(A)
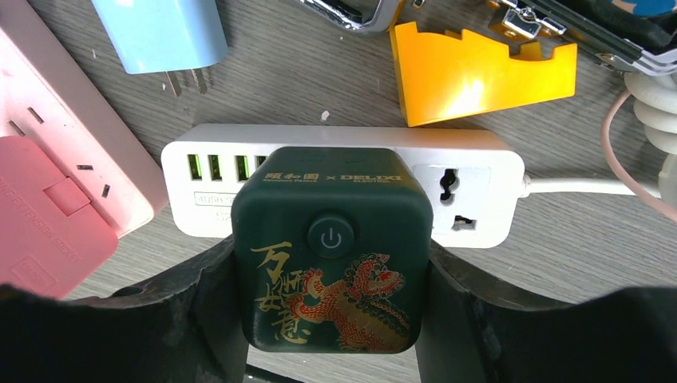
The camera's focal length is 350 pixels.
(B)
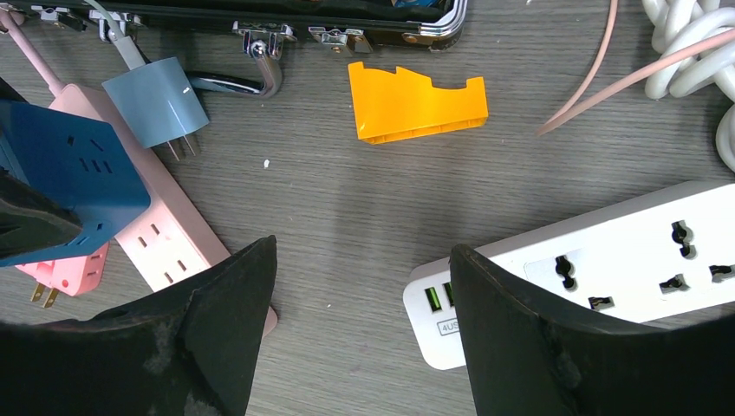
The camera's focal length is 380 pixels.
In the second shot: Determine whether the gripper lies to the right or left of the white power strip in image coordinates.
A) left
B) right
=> A
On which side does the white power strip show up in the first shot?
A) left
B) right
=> B
